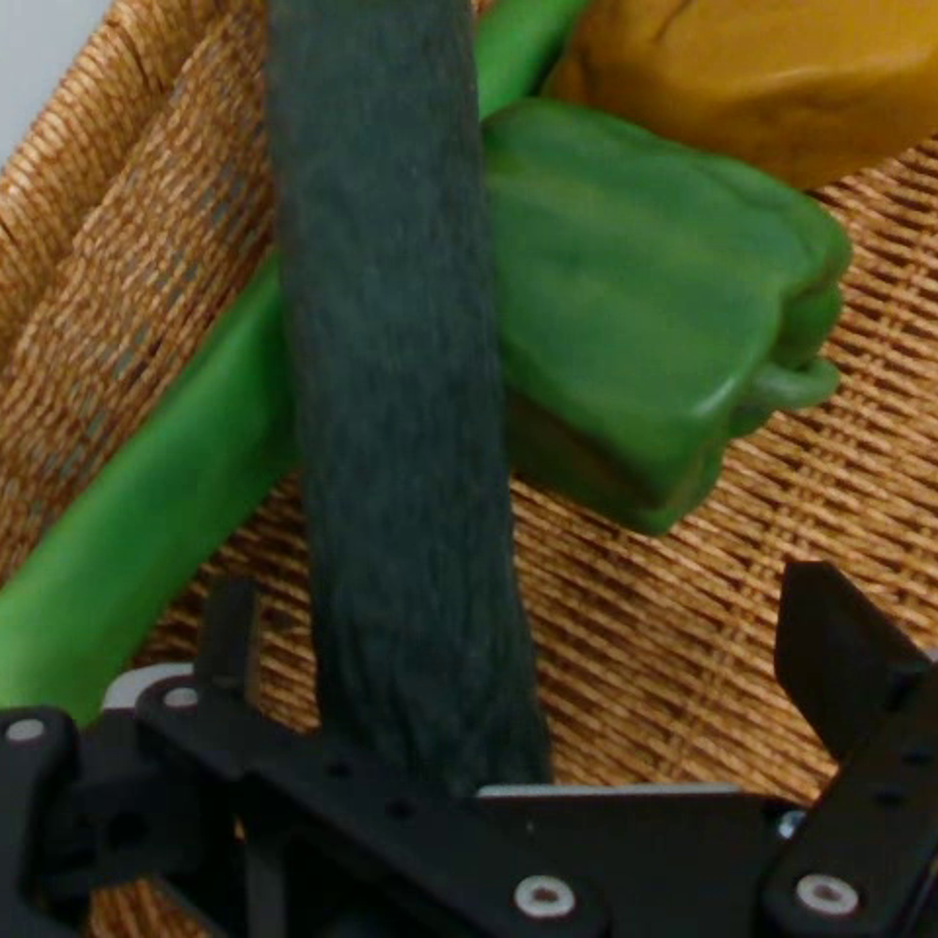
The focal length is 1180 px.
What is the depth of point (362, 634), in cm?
18.3
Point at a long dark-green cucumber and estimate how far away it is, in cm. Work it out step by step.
Position in the image: (391, 391)
Edge pixels: (298, 404), (500, 382)
Apparent span = √((500 - 298)² + (404 - 382)²) = 203 px
True span ≈ 3.4 cm
Distance = focal length × true span / apparent span = 1180 × 3.4 / 203 = 19.8 cm
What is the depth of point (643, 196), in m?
0.225
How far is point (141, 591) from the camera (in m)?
0.226
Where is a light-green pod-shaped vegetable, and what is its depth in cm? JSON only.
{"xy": [120, 567], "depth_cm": 22.3}
